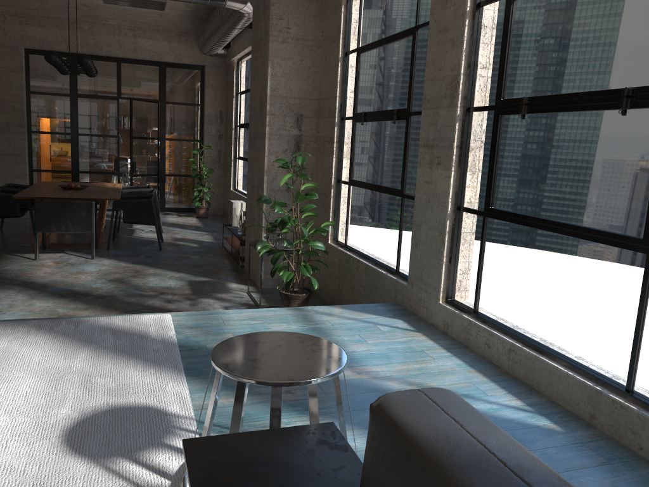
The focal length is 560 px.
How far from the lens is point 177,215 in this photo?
38.6ft

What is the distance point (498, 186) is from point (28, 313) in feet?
13.6

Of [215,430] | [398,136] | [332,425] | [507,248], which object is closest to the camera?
[332,425]

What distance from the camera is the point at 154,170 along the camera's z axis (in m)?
11.9

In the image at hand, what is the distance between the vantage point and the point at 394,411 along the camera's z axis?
1.06 metres

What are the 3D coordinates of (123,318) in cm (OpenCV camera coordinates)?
(-128, 48, 358)

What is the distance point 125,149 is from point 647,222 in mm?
17261

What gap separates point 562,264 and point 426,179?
1342 millimetres

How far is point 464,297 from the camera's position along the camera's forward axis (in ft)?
11.8

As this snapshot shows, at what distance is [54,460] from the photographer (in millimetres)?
2006

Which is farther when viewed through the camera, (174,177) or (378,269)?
(174,177)

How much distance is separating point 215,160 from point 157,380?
9.83 meters

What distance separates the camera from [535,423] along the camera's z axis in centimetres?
249

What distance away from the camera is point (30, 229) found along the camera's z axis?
912 cm

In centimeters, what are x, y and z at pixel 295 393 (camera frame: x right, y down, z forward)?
(-14, 71, 266)

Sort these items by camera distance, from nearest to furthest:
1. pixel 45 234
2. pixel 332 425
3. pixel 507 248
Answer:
pixel 332 425 → pixel 507 248 → pixel 45 234

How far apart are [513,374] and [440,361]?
389 mm

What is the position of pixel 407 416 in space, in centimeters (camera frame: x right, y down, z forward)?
(15, 32, 103)

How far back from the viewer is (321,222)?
238 inches

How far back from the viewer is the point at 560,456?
224cm

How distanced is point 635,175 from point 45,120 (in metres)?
11.3

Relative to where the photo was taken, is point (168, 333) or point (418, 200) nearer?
point (168, 333)

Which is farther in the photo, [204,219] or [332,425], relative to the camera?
[204,219]
